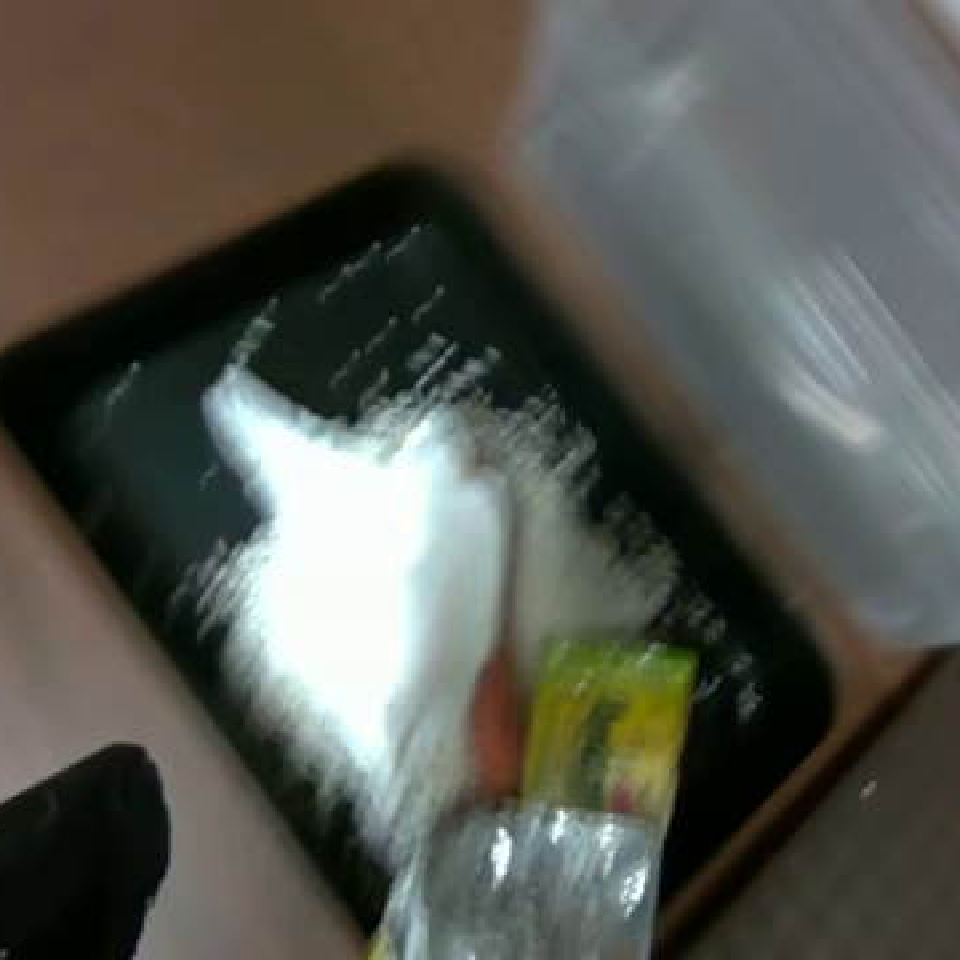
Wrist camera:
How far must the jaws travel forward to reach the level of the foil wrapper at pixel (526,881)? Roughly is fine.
12cm
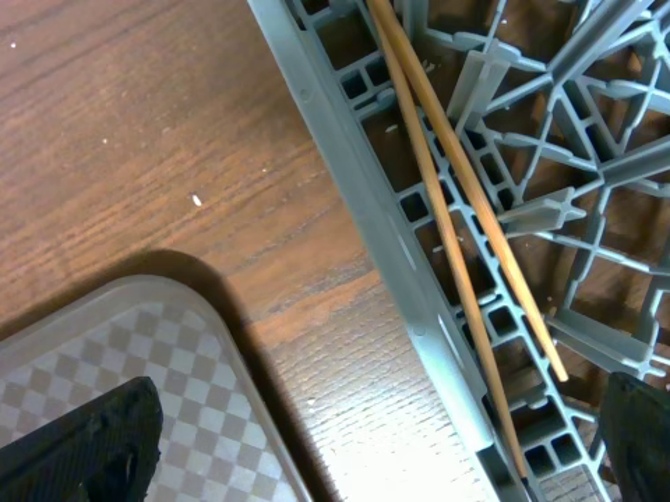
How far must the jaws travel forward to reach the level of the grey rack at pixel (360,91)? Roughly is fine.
16cm
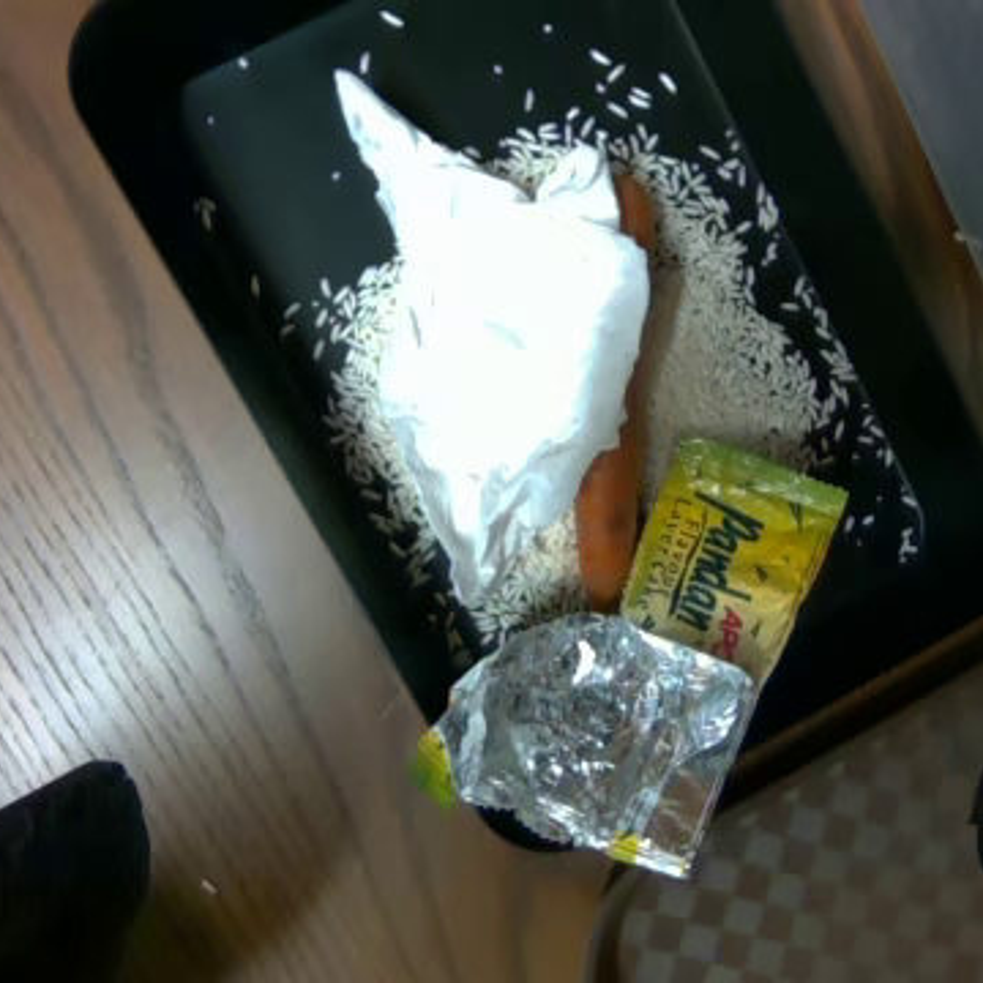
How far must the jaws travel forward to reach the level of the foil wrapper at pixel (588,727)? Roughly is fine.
13cm
